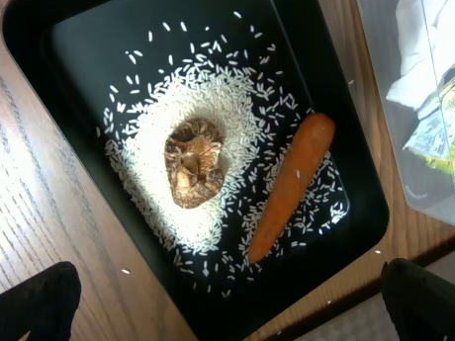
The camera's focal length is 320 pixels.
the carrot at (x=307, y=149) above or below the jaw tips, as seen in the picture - Above
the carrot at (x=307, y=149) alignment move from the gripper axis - 2.3 in to the right, then 1.1 in down
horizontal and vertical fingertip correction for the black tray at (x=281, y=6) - 1.5 in to the right, then 2.9 in up
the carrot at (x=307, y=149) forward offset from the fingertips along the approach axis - 6.3 in
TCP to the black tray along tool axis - 8.0 in
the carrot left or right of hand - Right
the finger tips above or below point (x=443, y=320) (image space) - Above
